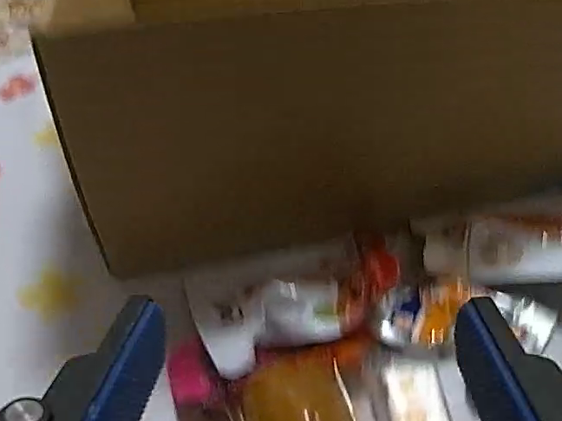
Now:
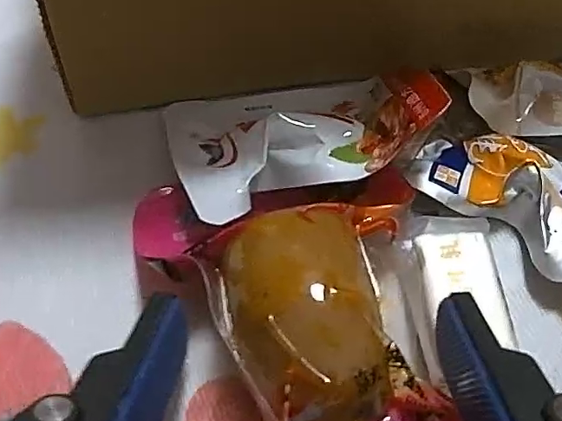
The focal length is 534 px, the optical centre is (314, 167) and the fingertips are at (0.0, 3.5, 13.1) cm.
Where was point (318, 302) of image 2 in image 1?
out of view
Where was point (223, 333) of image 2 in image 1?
out of view
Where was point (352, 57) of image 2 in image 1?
[333, 216]
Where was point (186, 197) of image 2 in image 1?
[206, 353]
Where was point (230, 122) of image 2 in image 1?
[236, 288]
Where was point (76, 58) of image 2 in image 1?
[113, 239]
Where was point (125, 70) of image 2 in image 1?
[151, 246]
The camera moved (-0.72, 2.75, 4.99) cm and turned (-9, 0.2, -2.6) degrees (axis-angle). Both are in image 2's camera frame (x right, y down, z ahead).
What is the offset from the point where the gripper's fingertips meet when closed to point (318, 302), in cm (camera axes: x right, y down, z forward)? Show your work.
Same point in image 1: out of view, so can't triangulate
Depth: about 10.8 cm
Right of the camera = (x - centre x) * depth / focal length = (318 - 314) * 10.8 / 534 = 0.1 cm
Down from the camera = (y - centre y) * depth / focal length = (302 - 167) * 10.8 / 534 = 2.7 cm
Offset = (right, down, depth) - fingertips = (0.1, 2.7, 10.8) - (0.0, 3.5, 13.1) = (0.1, -0.8, -2.3) cm
Between the fingers? maybe
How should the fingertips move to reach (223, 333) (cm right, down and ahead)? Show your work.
Same point in image 1: out of view, so can't triangulate
Depth: about 11.8 cm
Right of the camera: about -2.1 cm
Down from the camera: about 3.8 cm
Offset = (right, down, depth) - fingertips = (-2.1, 3.8, 11.8) - (0.0, 3.5, 13.1) = (-2.1, 0.3, -1.3) cm
Between the fingers? maybe
